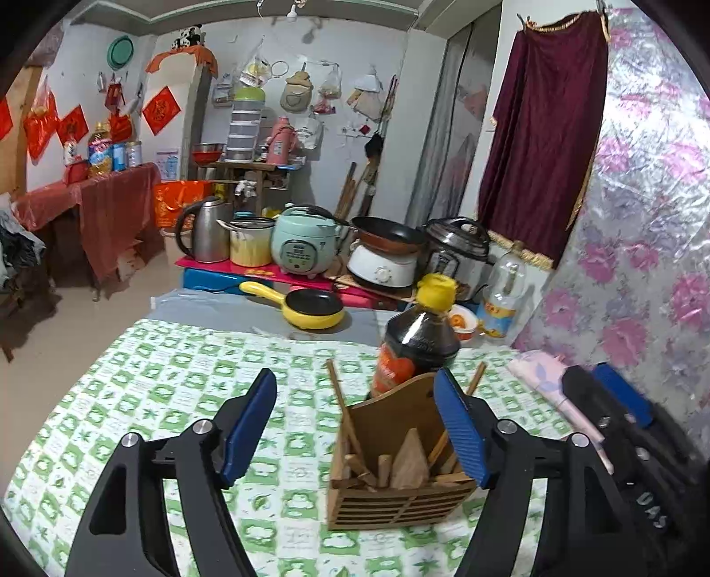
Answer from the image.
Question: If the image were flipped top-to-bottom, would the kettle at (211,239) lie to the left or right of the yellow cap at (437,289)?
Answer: left

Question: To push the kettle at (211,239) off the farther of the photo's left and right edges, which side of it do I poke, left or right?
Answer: left

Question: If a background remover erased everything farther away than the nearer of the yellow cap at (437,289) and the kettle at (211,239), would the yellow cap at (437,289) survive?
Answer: yes

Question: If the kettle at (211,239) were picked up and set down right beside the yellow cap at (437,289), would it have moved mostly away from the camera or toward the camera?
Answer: toward the camera

